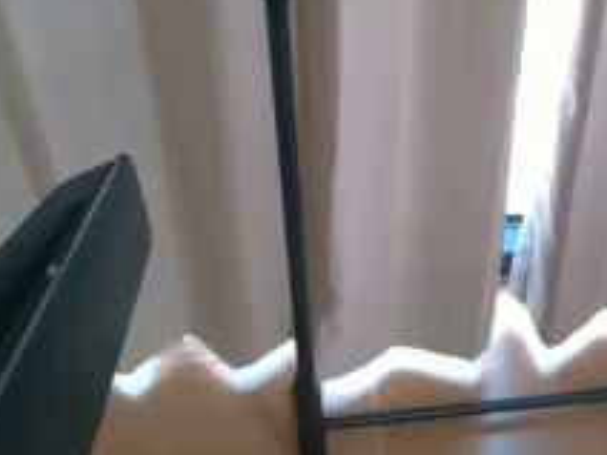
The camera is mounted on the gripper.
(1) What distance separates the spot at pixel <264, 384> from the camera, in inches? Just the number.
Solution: 60.2
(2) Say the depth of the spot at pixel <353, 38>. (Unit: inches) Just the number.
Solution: 43.6
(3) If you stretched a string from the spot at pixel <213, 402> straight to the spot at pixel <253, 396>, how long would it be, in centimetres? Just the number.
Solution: 6.4
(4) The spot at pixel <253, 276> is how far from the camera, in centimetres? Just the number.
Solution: 140.3
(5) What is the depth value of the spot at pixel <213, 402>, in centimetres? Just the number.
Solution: 152.0
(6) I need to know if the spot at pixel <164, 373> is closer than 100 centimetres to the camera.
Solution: No
